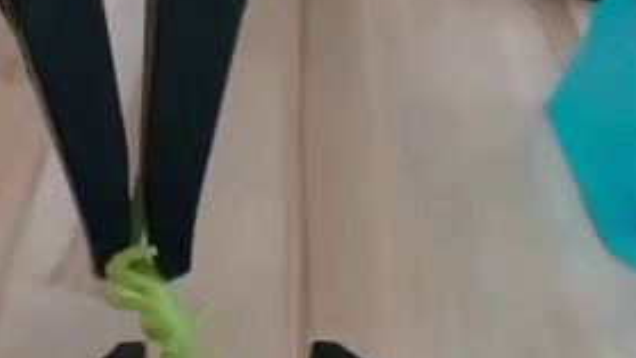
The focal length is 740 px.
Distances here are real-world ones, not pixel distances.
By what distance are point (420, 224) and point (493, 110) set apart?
97 mm

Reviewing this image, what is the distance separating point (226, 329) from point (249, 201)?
0.059 m

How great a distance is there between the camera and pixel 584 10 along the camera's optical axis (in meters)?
0.484

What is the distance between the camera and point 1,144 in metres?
0.257

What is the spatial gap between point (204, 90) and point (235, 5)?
0.011 m

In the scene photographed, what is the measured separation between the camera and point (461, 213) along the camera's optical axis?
31.9cm

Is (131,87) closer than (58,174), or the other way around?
(58,174)

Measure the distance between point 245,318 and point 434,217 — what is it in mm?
101

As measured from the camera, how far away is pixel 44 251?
232 mm

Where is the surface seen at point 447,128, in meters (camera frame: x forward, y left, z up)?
(0.356, -0.056, 0.022)

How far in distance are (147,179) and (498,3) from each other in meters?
0.396

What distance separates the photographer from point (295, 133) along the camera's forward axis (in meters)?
0.318

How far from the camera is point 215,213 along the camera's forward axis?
27.2 centimetres

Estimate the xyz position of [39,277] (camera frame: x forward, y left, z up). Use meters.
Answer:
(0.226, 0.089, -0.031)

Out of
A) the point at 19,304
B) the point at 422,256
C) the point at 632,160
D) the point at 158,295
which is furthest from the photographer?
the point at 632,160

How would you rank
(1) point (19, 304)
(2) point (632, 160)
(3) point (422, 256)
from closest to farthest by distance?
(1) point (19, 304) < (3) point (422, 256) < (2) point (632, 160)

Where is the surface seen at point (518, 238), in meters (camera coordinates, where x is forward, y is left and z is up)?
(0.320, -0.079, -0.025)

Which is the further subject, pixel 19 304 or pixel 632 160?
pixel 632 160

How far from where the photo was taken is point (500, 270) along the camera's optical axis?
0.995ft

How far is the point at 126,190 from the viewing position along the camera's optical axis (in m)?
0.090

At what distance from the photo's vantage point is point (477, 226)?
31.7cm

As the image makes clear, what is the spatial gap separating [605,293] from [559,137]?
9.1cm
